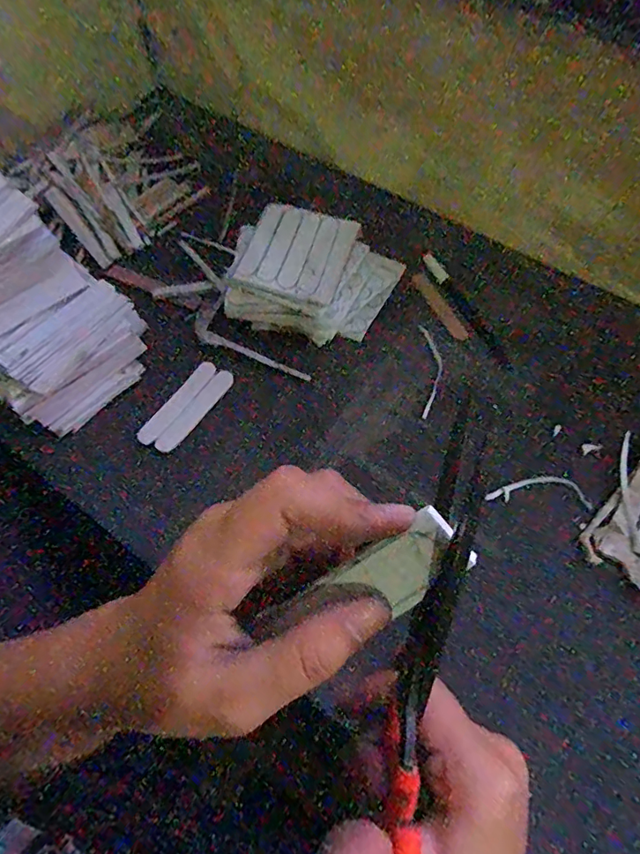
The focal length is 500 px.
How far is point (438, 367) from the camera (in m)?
0.44
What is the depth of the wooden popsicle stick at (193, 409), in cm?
43.2
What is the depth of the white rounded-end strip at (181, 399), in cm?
43.1
